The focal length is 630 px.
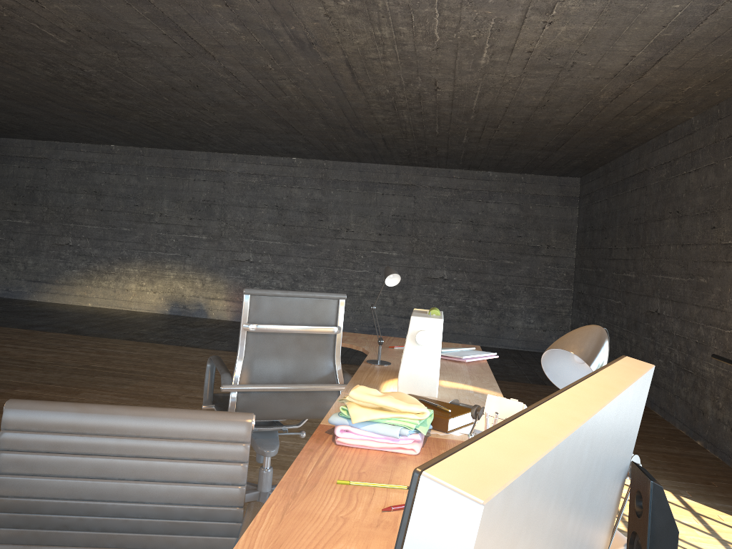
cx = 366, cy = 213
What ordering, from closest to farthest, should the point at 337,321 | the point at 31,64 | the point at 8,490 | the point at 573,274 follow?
the point at 8,490
the point at 337,321
the point at 31,64
the point at 573,274

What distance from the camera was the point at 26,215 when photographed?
10.3 meters

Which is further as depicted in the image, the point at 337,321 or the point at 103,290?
the point at 103,290

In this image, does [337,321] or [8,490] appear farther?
[337,321]

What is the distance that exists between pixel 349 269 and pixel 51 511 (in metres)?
8.41

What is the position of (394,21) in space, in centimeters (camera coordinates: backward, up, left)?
(-361, 109, -17)

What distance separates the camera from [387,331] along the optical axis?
949 cm

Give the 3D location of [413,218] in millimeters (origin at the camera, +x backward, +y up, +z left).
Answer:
(-9551, -78, -720)

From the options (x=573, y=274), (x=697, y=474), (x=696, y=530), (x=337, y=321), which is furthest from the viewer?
(x=573, y=274)

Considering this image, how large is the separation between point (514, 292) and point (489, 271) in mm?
478

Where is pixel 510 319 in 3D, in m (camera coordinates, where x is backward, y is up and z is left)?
(-9.30, -1.57, -2.12)

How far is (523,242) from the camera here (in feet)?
30.7

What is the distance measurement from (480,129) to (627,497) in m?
5.78

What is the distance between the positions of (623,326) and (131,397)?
4.87 meters

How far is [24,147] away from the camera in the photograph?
33.9 ft

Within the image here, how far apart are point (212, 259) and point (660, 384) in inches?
262

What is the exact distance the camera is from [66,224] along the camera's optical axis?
10178 mm

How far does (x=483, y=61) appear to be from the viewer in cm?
419

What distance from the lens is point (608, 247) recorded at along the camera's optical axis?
7.46 meters

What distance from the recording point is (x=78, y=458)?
122cm

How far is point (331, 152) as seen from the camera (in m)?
8.90

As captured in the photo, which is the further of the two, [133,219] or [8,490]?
[133,219]

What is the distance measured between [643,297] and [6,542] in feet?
19.4
